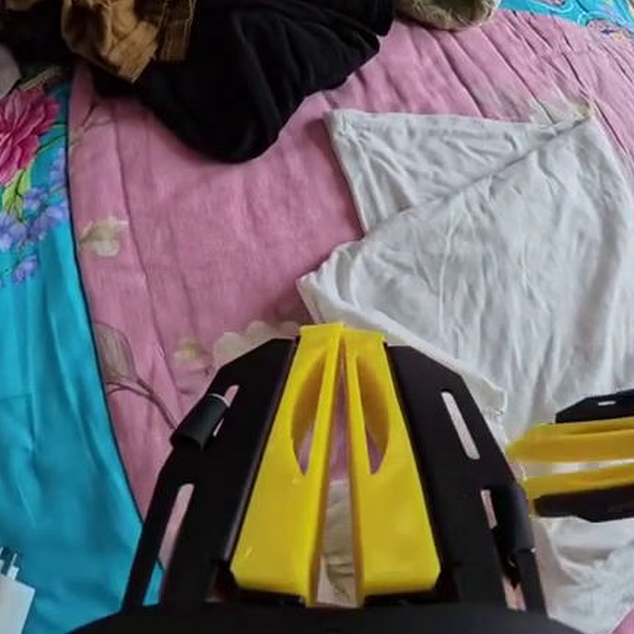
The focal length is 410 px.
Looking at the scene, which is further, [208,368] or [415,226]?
[415,226]

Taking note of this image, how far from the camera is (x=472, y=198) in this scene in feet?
1.24

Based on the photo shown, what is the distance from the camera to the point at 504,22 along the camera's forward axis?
531mm

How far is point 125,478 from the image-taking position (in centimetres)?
27.7

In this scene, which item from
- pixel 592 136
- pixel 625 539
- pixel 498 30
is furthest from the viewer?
pixel 498 30

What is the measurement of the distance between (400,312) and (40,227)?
0.33 metres

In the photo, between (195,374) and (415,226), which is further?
(415,226)

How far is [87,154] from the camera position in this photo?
1.116ft

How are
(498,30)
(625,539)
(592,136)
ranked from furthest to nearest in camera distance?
1. (498,30)
2. (592,136)
3. (625,539)

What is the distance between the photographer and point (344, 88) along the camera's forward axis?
0.41 meters

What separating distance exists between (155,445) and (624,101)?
0.86 meters

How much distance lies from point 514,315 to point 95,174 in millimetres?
415

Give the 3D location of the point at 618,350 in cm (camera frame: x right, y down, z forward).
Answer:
(33.8, 3.7, 38.5)

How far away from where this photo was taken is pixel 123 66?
1.023 ft

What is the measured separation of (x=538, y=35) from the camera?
1.772 ft

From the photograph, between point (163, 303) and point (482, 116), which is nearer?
point (163, 303)

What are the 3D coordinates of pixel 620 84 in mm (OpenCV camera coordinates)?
(559, -443, 565)

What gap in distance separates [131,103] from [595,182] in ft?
1.76

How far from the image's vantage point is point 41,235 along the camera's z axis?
0.31 m

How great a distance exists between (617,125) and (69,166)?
2.500ft

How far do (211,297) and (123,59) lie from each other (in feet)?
0.78

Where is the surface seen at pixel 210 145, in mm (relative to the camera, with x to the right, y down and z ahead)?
(-97, -152, 345)

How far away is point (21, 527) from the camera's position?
0.826 ft
